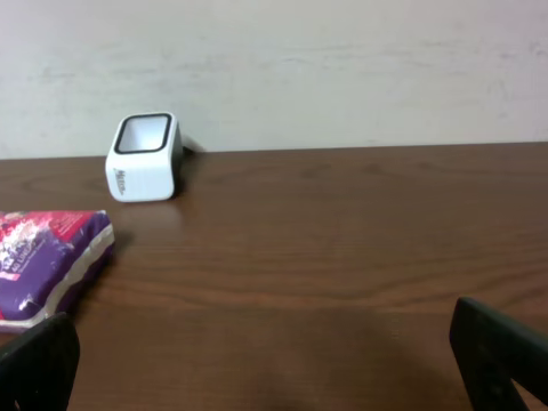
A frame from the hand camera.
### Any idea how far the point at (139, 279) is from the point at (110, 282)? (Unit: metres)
0.030 metres.

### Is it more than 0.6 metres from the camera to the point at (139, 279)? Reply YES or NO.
NO.

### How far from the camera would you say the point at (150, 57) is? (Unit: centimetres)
55.0 centimetres.

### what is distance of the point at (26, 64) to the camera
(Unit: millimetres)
566 millimetres.

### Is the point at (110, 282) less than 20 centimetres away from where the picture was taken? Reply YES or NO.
NO.

